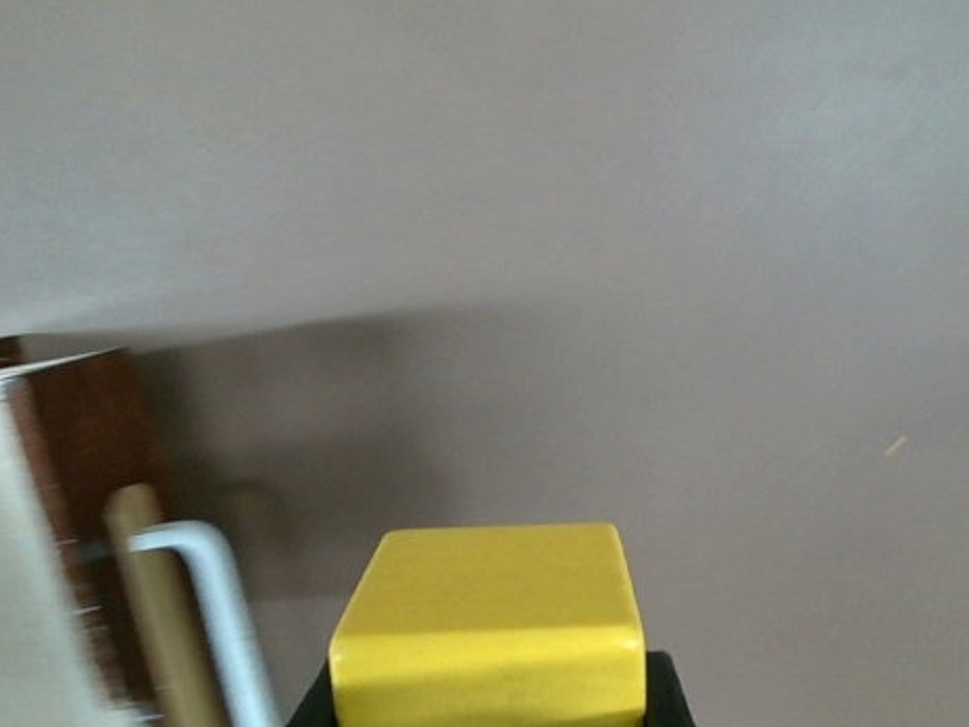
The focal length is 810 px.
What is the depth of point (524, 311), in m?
0.459
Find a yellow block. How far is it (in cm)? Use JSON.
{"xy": [490, 644], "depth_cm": 12.6}
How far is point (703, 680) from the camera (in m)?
0.498
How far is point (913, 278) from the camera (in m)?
0.436
